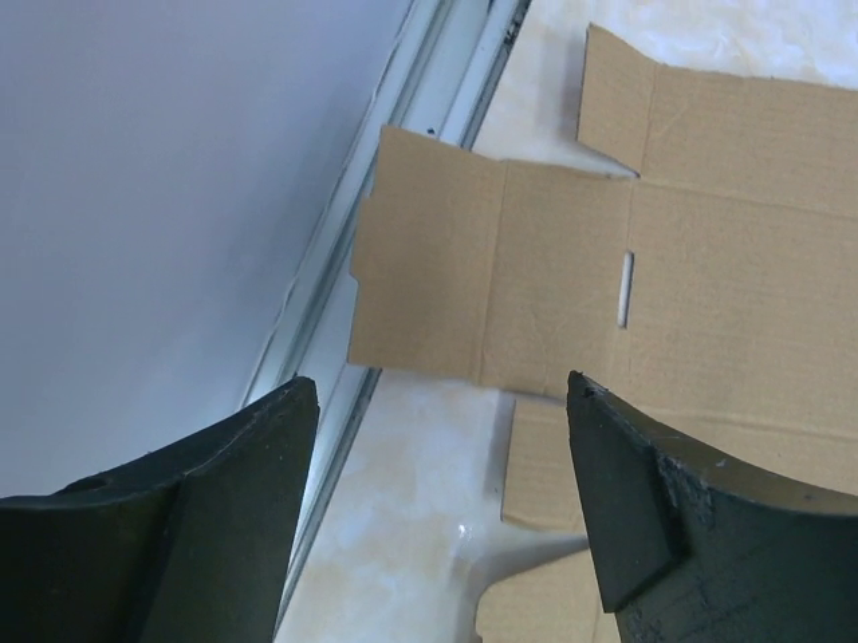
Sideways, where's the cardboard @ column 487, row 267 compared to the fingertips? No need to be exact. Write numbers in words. Right by two centimetres.
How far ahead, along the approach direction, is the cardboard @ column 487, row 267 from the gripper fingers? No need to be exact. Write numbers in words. Six centimetres.
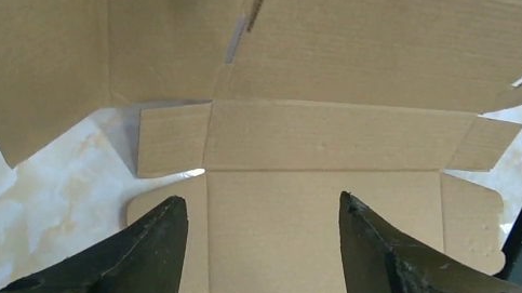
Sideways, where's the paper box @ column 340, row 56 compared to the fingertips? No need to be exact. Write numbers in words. Right by four centimetres.
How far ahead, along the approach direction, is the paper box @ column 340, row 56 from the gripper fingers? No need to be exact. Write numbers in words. Eight centimetres.
